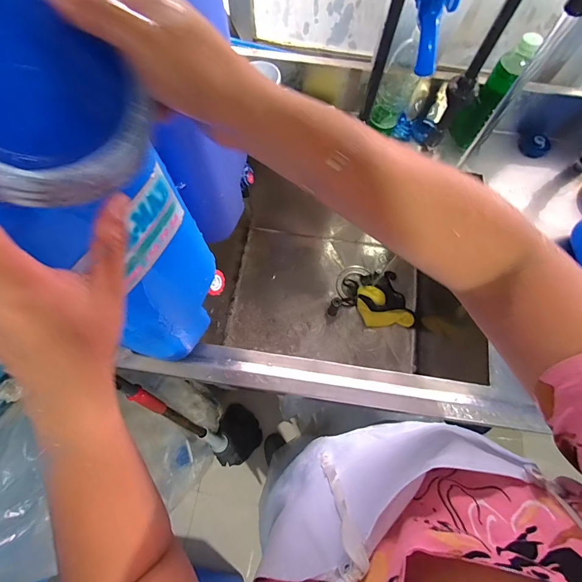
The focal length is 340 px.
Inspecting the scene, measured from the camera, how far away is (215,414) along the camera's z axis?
3.759 ft

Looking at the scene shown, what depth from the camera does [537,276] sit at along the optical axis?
0.24 metres

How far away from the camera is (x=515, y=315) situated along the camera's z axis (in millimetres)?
248

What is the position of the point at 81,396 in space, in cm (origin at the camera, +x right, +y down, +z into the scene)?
(-12.8, 6.5, 20.9)

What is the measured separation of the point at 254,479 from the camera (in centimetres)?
128.3

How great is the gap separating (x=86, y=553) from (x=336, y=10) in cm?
90.5

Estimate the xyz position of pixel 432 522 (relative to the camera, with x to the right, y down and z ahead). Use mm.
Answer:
(94, 154, 227)

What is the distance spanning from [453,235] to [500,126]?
67.0cm

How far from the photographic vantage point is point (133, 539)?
0.26 meters

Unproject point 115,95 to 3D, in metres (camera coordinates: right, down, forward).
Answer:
(-0.095, -0.106, 0.185)

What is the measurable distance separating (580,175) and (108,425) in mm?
927

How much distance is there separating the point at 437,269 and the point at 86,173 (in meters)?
0.25

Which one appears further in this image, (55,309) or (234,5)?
(234,5)

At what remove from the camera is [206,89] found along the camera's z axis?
0.19m

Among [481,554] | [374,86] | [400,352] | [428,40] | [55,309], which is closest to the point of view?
[55,309]

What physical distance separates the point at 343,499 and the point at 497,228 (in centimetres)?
24.6

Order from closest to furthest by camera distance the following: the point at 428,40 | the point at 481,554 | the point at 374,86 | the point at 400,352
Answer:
the point at 481,554 < the point at 428,40 < the point at 374,86 < the point at 400,352

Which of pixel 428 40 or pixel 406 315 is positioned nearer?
pixel 428 40

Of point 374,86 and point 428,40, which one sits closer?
point 428,40

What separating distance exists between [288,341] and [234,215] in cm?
45.4

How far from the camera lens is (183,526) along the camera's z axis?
120.3 cm

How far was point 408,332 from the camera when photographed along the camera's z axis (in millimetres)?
926

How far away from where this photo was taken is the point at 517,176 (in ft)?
2.33
